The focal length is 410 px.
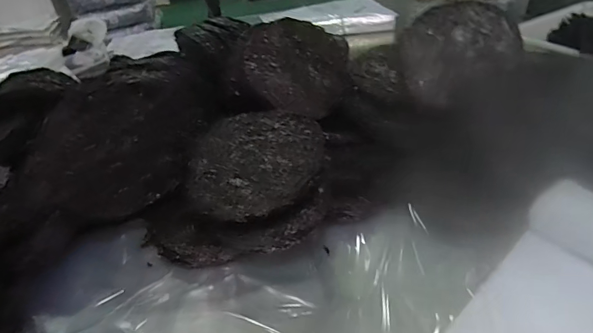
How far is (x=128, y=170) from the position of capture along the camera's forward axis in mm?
667

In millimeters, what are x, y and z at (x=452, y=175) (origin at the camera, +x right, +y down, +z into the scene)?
(257, 14, 681)

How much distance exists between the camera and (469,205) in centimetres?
65.0

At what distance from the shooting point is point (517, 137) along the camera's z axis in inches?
26.35

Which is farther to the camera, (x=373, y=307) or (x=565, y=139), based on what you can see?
(x=565, y=139)

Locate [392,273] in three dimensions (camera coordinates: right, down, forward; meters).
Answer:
(0.136, 0.151, 0.583)

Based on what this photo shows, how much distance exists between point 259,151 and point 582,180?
470 mm

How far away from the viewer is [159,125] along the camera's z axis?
686mm

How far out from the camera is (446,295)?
1.789 ft

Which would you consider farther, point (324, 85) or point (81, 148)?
point (324, 85)

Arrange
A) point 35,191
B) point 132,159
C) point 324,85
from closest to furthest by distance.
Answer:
point 35,191 < point 132,159 < point 324,85

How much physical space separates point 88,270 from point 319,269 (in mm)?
361

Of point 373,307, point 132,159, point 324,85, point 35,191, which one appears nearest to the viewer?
point 373,307

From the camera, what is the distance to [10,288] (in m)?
0.567

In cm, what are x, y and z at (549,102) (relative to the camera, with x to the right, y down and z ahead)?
(41.4, -10.5, 67.9)

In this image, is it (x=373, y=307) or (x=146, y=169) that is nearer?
(x=373, y=307)

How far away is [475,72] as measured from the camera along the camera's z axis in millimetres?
717

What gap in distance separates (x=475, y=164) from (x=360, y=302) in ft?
1.027

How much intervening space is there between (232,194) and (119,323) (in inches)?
8.97

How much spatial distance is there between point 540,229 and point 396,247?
19.9cm

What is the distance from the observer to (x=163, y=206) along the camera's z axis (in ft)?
2.198

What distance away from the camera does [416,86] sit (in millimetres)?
740
